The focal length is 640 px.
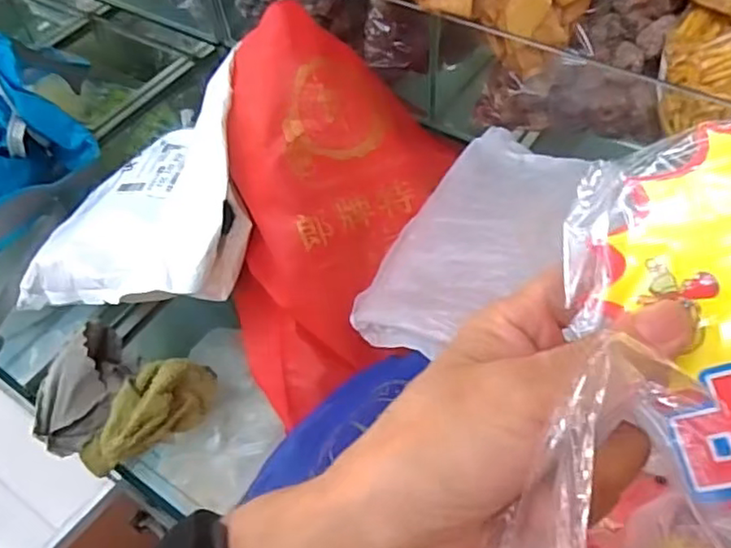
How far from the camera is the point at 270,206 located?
1.514 ft

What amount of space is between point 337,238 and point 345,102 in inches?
3.84

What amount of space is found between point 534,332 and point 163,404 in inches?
16.83

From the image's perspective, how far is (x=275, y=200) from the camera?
0.46 m

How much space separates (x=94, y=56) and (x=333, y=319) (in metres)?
0.82

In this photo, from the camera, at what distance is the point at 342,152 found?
1.485ft

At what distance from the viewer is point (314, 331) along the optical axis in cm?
49.2

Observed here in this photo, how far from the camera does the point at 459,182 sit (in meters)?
0.44

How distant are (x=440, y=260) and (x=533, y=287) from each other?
0.19 m

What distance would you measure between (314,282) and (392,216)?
0.08m

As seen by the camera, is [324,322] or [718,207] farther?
[324,322]

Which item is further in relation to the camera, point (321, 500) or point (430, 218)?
point (430, 218)

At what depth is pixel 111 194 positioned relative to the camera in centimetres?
59.6

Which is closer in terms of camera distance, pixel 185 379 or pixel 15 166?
pixel 185 379

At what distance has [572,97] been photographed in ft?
1.58

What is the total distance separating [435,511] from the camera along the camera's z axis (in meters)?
0.18

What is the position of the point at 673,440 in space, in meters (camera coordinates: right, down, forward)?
(0.101, 0.054, 0.210)

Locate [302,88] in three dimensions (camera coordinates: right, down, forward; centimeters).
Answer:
(-4.3, -12.8, 43.9)

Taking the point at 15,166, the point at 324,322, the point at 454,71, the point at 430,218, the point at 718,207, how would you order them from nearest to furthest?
the point at 718,207 → the point at 430,218 → the point at 324,322 → the point at 454,71 → the point at 15,166

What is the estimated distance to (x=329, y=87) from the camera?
0.44 meters

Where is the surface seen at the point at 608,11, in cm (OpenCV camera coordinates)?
(17.5, -18.9, 46.5)

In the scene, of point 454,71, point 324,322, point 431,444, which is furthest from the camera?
point 454,71

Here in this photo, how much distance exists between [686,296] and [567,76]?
12.10 inches
